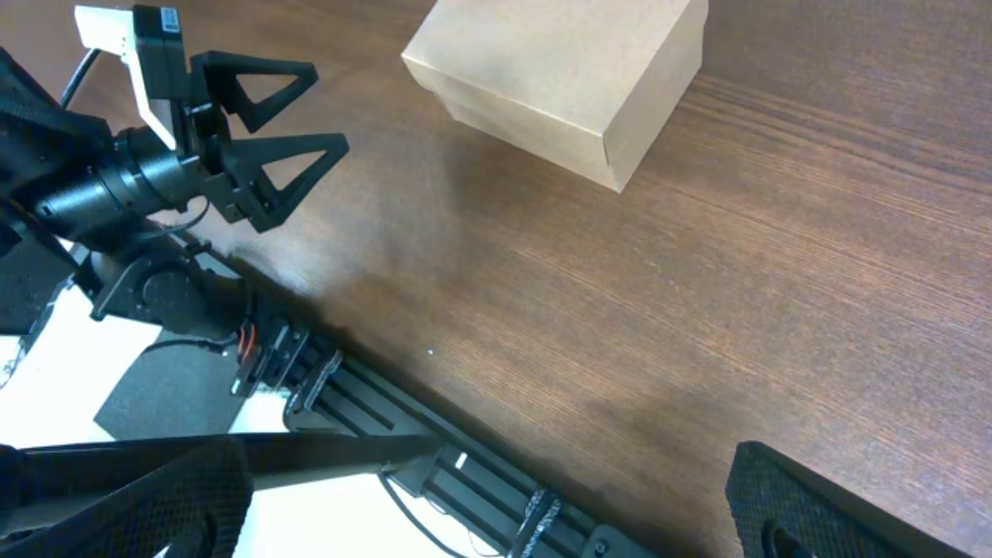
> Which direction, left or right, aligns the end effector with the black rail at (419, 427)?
left
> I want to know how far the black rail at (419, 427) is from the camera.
0.417 meters
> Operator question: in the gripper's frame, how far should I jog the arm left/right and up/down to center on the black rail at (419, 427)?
left by 0.062 meters, then down by 0.215 meters
